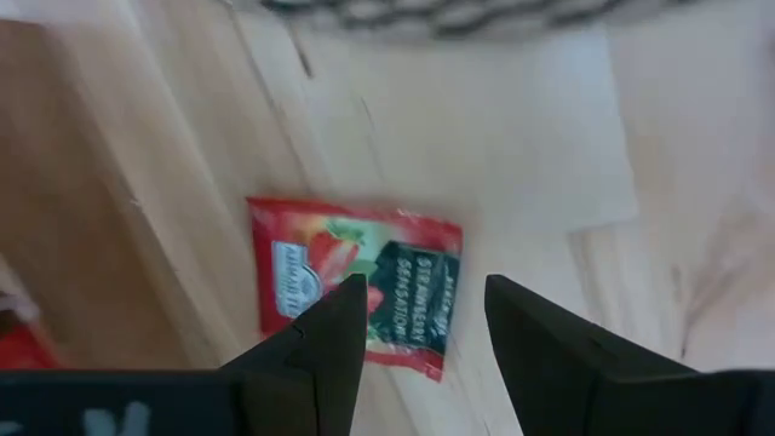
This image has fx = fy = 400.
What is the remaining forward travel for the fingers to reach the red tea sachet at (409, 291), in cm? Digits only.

2.1

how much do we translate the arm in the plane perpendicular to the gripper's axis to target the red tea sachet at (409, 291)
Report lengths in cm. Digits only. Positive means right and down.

-0.5, 1.3

